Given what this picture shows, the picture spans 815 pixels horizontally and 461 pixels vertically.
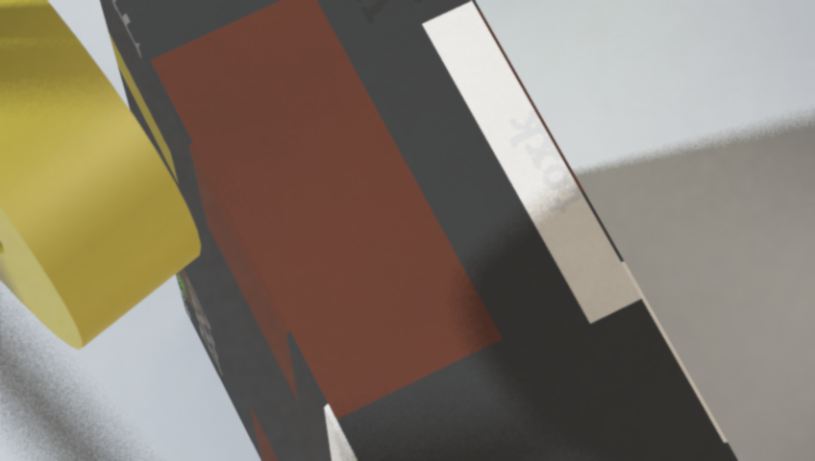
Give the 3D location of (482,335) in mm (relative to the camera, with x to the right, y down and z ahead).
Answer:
(13, 18, 463)

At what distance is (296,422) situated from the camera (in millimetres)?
525

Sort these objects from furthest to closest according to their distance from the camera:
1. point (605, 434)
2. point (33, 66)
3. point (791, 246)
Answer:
1. point (791, 246)
2. point (605, 434)
3. point (33, 66)

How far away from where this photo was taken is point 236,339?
0.573 metres

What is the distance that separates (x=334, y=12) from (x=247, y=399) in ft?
0.525

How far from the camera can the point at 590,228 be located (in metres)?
0.470

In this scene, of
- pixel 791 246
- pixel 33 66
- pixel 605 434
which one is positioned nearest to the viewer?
pixel 33 66

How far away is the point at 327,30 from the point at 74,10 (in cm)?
24.9

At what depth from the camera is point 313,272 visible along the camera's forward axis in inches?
18.42

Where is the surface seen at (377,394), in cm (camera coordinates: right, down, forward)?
(-0.5, 2.8, 46.0)

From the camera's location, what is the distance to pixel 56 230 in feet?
1.019

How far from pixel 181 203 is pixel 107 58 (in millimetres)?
401

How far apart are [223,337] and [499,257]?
0.152 metres

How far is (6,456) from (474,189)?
242 millimetres

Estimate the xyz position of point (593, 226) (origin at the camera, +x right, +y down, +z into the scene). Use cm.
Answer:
(3.3, -0.1, 47.0)

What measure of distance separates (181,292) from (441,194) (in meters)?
0.211

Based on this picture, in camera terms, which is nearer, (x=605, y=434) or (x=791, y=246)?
(x=605, y=434)

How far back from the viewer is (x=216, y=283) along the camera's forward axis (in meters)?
0.557

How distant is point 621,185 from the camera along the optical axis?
2.298ft

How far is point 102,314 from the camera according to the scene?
0.326 meters

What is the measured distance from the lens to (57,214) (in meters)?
0.310

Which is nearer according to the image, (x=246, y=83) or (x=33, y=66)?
(x=33, y=66)
